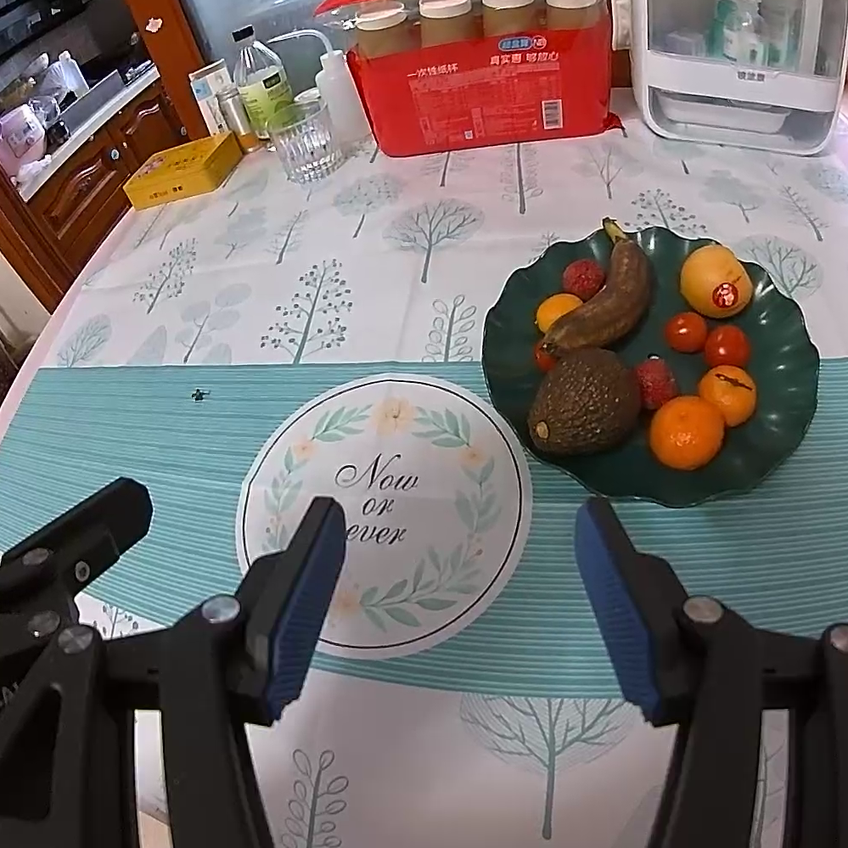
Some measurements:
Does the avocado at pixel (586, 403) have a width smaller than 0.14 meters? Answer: yep
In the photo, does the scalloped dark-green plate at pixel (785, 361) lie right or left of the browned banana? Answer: right
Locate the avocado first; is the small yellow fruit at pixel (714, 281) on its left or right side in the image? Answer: right
